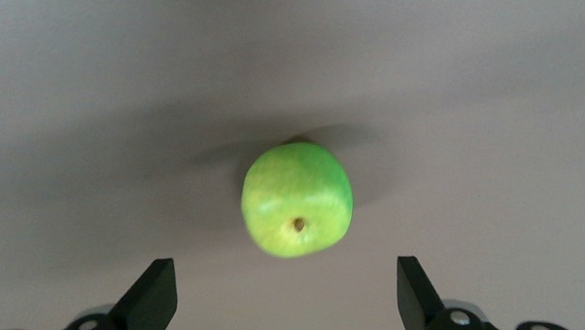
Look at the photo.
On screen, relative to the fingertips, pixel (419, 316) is lower.
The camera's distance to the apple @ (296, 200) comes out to 26 centimetres.
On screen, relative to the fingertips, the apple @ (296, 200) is higher.
